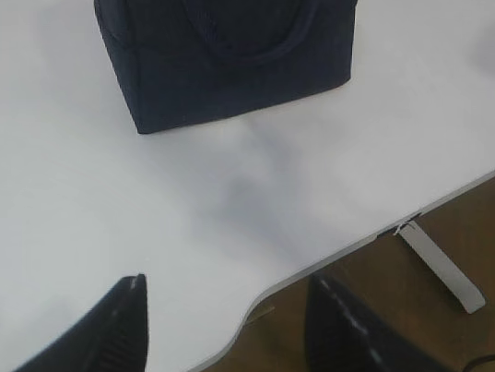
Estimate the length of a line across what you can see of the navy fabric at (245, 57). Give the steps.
Actual size: about 24.5 cm
Opposite edges: (110, 57), (351, 57)
Size in the image = 351 - 110 = 241 px
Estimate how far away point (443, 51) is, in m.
0.558
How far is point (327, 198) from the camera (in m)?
0.411
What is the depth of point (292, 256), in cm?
37.2
